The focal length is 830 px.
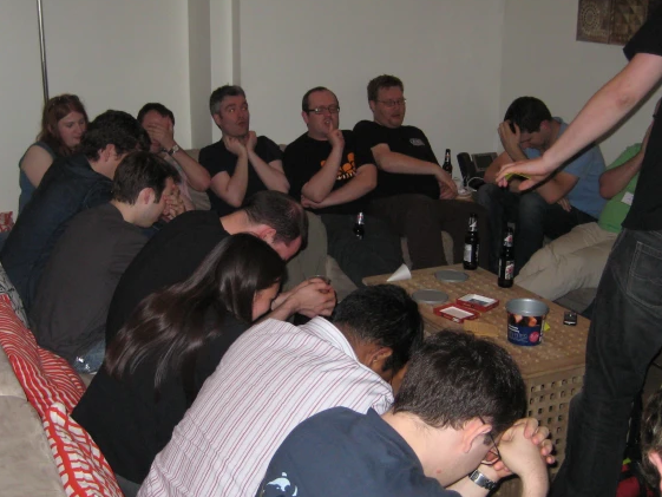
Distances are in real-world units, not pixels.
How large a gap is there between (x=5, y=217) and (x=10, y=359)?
2.62 meters

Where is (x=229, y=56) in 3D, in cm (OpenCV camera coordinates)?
(-61, -116, 496)

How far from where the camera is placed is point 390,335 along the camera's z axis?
207cm

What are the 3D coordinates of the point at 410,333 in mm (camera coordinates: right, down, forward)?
(199, 214, 2097)

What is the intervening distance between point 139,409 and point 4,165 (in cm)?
334

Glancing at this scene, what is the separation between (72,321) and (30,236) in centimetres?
57

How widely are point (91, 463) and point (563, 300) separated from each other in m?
2.72

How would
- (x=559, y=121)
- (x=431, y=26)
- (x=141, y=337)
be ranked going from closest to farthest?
(x=141, y=337) → (x=559, y=121) → (x=431, y=26)

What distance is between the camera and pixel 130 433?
1936mm

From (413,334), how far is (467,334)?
21.2 inches

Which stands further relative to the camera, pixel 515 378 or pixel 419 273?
pixel 419 273

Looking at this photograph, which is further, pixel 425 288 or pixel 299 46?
pixel 299 46

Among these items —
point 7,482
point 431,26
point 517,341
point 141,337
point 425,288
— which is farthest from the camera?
point 431,26

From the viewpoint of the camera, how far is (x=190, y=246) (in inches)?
96.2

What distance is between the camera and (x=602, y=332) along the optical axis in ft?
6.65

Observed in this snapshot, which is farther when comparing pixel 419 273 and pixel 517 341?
pixel 419 273

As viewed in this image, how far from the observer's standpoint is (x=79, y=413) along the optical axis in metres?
1.99

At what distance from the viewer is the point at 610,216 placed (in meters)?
3.89

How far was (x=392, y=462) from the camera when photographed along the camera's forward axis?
123 centimetres

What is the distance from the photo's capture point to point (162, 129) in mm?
4272

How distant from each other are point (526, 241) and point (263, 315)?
7.79 ft

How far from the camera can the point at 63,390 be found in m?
2.23

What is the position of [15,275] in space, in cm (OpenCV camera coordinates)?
(-121, 10, 313)
